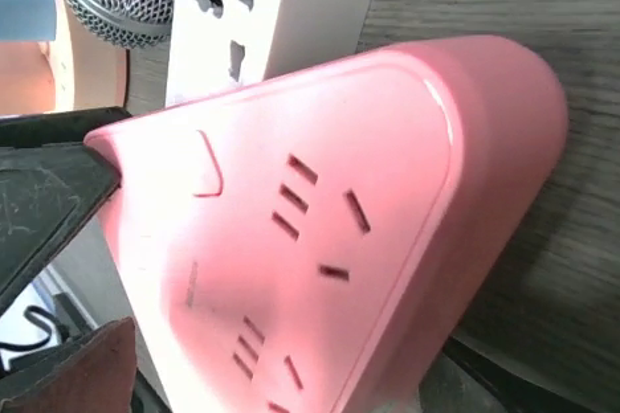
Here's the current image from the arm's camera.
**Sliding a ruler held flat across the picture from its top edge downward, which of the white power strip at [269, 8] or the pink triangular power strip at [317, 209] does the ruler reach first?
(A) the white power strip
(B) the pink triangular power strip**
A

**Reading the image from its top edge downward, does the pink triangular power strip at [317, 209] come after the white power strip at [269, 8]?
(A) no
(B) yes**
B

